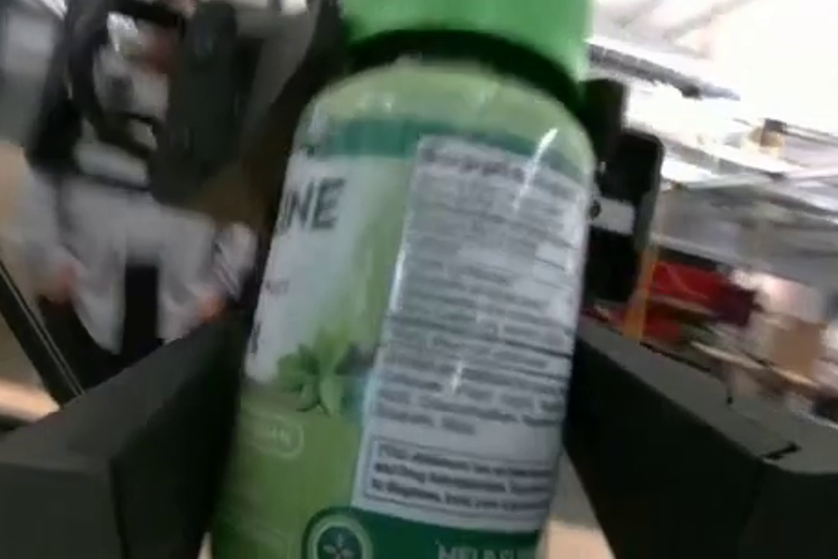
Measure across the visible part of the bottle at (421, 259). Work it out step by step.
True size: about 4.5 cm
Edges: (273, 231), (579, 289)
Size in the image = sqrt((579 - 273)^2 + (289 - 231)^2) = 311 px
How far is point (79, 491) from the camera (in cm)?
5.2
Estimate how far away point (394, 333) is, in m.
0.074
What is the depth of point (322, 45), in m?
0.094
